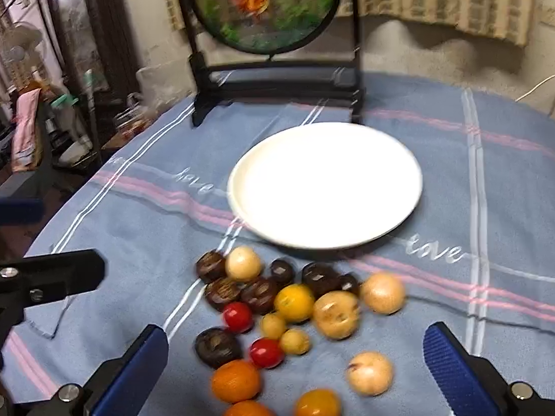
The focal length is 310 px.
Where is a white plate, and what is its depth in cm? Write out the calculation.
Location: (319, 185)
Edges: (227, 185), (422, 185)
Size in the image = 422 - 227 = 195 px
Actual size ≈ 25.8 cm
Depth = focal length * actual size / size in the image = 310 * 25.8 / 195 = 41.0 cm
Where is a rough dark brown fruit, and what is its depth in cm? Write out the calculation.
Location: (223, 291)
Edges: (208, 302), (236, 283)
Size in the image = sqrt((236 - 208)^2 + (302 - 283)^2) = 34 px
Actual size ≈ 3.7 cm
Depth = focal length * actual size / size in the image = 310 * 3.7 / 34 = 33.7 cm
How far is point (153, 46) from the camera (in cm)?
132.1
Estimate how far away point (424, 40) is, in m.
0.901
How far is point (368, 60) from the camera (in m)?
1.060
